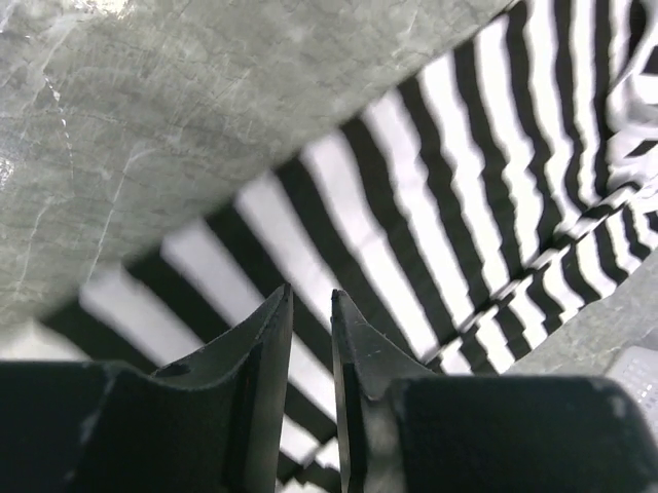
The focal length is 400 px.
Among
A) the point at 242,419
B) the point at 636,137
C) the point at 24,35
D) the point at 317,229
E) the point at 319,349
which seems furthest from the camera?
the point at 636,137

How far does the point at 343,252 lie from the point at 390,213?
0.04m

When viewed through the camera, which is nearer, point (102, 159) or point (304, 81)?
point (102, 159)

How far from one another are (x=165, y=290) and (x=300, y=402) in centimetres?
12.2

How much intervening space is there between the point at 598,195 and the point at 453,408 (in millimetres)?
379

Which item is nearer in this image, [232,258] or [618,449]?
[618,449]

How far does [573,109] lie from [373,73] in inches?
6.81

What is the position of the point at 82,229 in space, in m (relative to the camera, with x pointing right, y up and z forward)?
(-0.099, 0.008, 0.161)

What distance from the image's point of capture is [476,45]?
8.61 inches

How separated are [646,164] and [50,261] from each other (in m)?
0.41

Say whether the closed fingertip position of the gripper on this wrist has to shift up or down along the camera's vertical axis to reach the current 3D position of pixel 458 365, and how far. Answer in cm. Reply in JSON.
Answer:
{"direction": "down", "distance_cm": 7.7}

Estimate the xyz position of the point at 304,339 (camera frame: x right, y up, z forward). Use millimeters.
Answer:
(-14, -54, 240)

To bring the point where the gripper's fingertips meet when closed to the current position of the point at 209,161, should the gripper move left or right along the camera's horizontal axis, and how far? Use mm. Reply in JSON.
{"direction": "left", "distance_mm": 45}

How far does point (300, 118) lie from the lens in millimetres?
187

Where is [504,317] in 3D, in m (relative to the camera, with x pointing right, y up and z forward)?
(0.145, -0.056, 0.328)

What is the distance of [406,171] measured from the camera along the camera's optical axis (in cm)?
23.0

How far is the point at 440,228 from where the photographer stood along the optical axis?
0.26m

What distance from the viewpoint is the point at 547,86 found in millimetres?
259

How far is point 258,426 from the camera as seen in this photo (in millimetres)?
74

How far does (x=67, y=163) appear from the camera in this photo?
0.490 feet

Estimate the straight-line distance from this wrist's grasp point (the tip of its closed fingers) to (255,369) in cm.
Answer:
7.0

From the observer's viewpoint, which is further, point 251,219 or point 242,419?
point 251,219

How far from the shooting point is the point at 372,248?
240 millimetres

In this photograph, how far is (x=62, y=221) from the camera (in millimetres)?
156

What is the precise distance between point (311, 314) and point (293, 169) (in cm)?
8.7

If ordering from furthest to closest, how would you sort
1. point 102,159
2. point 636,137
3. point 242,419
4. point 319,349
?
point 636,137
point 319,349
point 102,159
point 242,419

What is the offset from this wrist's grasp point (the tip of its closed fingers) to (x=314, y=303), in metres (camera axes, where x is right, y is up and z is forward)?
(-0.002, -0.014, 0.084)
